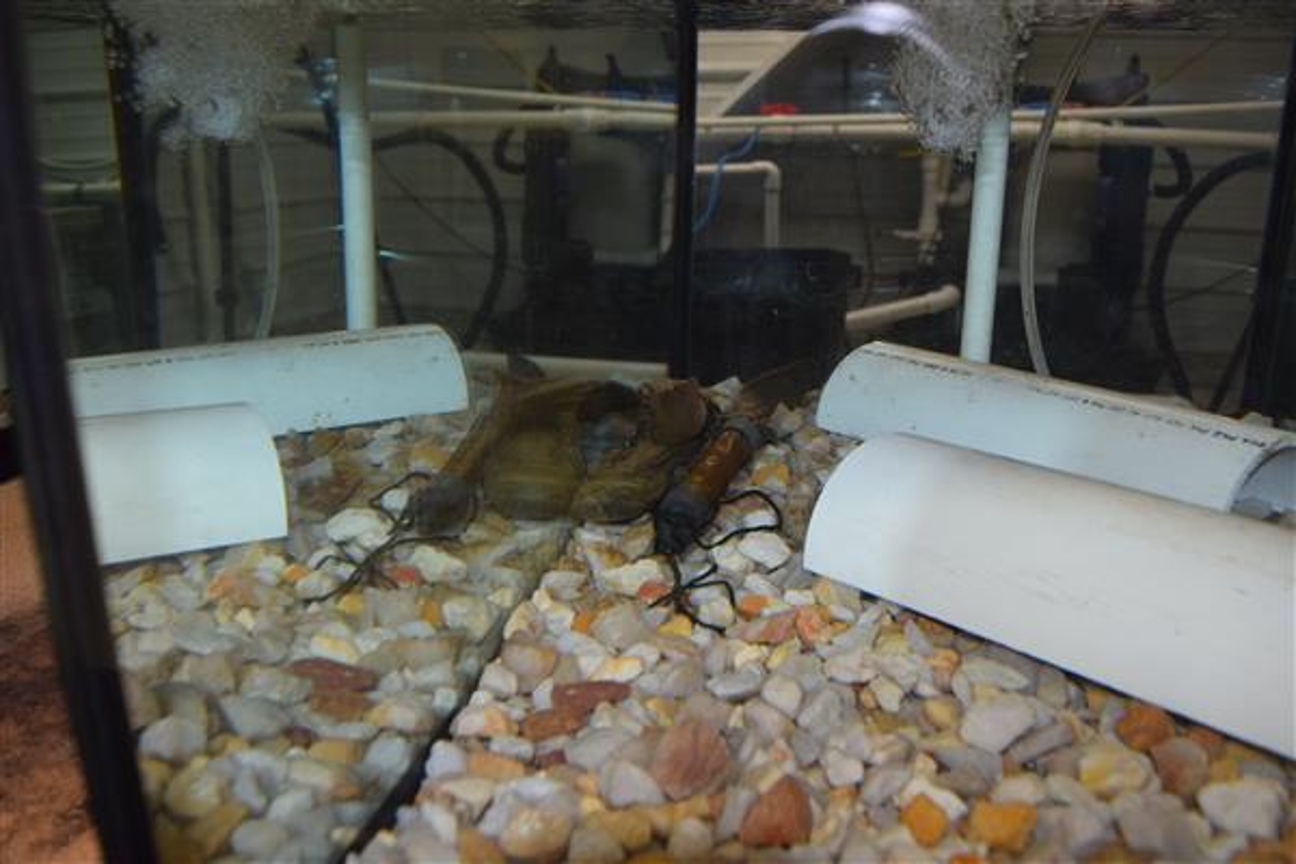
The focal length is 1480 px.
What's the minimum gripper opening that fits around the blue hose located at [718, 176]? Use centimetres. 0.8 centimetres
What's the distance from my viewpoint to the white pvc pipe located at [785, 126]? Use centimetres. 184.4 centimetres
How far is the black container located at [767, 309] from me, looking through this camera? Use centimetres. 166.6 centimetres
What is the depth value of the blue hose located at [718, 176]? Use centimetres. 183.1 centimetres
